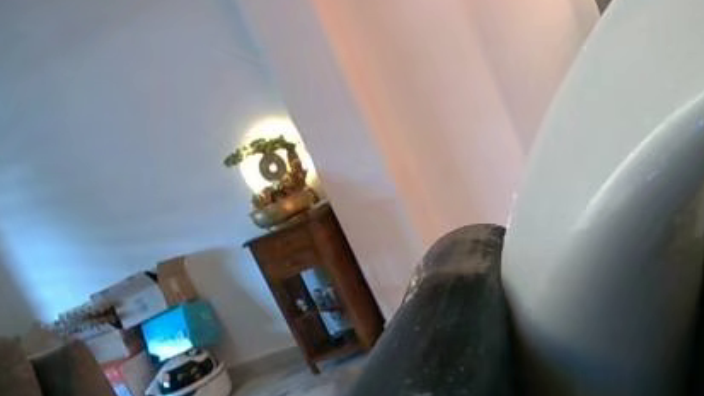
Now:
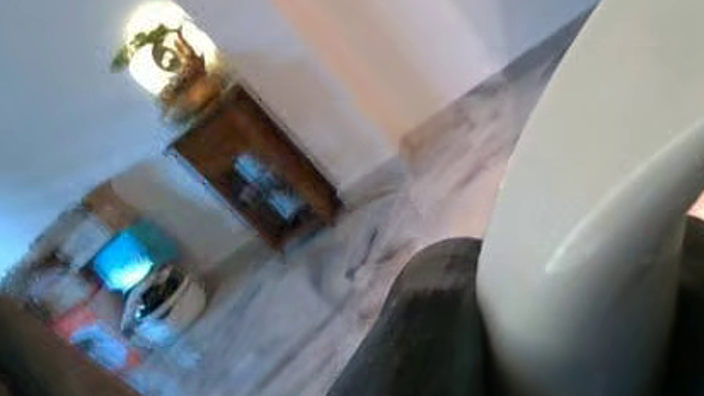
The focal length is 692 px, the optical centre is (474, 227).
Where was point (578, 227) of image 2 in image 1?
moved
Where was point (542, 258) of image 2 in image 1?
moved
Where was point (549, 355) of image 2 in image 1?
moved
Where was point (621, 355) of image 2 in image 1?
on the gripper
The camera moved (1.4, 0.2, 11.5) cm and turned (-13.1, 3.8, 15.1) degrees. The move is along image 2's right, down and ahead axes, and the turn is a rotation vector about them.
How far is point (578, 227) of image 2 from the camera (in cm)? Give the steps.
Same point in image 1: it moved, so can't triangulate
Depth by eye ~ 6.1 cm
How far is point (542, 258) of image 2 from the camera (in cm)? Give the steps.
Same point in image 1: it moved, so can't triangulate
Depth by eye ~ 6.3 cm
